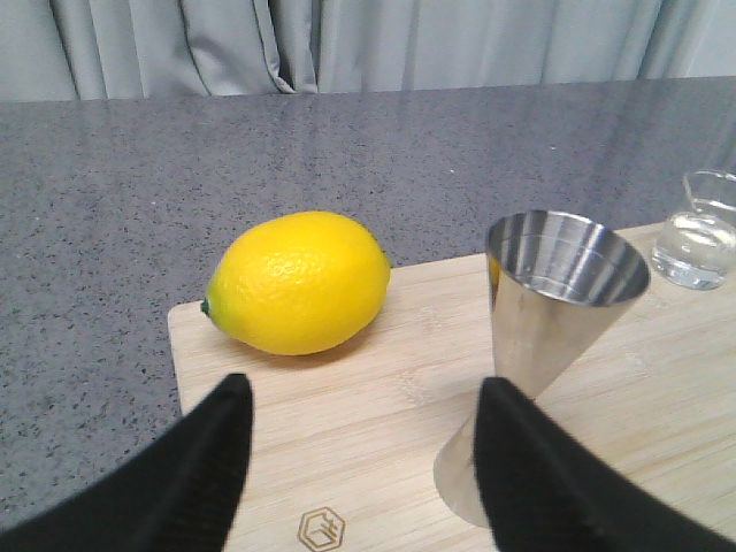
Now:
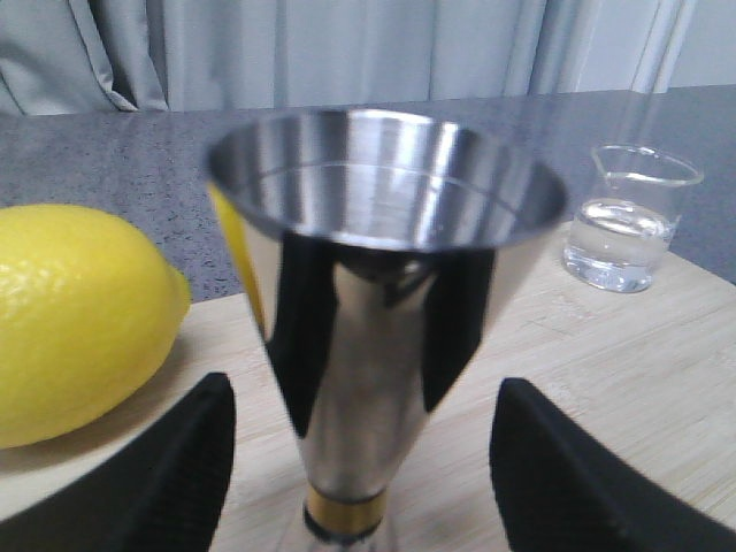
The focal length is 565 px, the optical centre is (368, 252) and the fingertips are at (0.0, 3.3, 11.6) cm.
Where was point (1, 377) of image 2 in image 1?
[310, 317]
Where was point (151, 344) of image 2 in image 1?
[376, 303]
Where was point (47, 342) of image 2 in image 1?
[333, 299]
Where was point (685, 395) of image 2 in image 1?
[729, 372]
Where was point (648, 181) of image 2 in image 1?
[727, 209]
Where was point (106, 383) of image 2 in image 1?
[354, 324]
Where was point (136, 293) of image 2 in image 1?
[373, 273]
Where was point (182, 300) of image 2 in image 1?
[387, 276]
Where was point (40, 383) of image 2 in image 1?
[328, 321]
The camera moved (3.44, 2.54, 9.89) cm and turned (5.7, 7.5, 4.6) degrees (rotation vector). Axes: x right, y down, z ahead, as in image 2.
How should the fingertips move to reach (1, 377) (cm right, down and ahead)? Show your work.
Same point in image 1: (310, 317)
Lens distortion: small
Corrected for the turn = (310, 317) rotated by (-5.7, -7.5, -4.6) degrees = (240, 385)
Parallax in x = 240 − 1 = 239 px
Pixels from centre = 240 − 368 = -128 px
Depth = (focal length × move right − pixels from centre × move ahead) ÷ parallax = (565 × 3.44 − (-128) × 9.89) ÷ 239 = (1943.6 − (-1265.92)) ÷ 239 = 3209.52 ÷ 239 = 13.4 cm
Right of the camera = (x − centre x) × depth ÷ focal length = (1 − 368) × 13.4 ÷ 565 = -8.7 cm
Down from the camera = (y − centre y) × depth ÷ focal length = (377 − 252) × 13.4 ÷ 565 = 3.0 cm
Offset = (right, down, depth) − fingertips = (-8.7, 3.0, 13.4) − (0.0, 3.3, 11.6) = (-8.7, -0.3, 1.8) cm
If I closed now, would that point be between the fingertips? no
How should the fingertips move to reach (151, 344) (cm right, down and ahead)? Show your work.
Same point in image 1: (376, 303)
Lens distortion: small
Corrected for the turn = (376, 303) rotated by (-5.7, -7.5, -4.6) degrees = (308, 363)
Parallax in x = 308 − 151 = 157 px
Pixels from centre = 308 − 368 = -60 px
Depth = (focal length × move right − pixels from centre × move ahead) ÷ parallax = (565 × 3.44 − (-60) × 9.89) ÷ 157 = (1943.6 − (-593.4)) ÷ 157 = 2537 ÷ 157 = 16.2 cm
Right of the camera = (x − centre x) × depth ÷ focal length = (151 − 368) × 16.2 ÷ 565 = -6.2 cm
Down from the camera = (y − centre y) × depth ÷ focal length = (344 − 252) × 16.2 ÷ 565 = 2.6 cm
Offset = (right, down, depth) − fingertips = (-6.2, 2.6, 16.2) − (0.0, 3.3, 11.6) = (-6.2, -0.7, 4.6) cm
If I closed now, would that point be between the fingertips? no
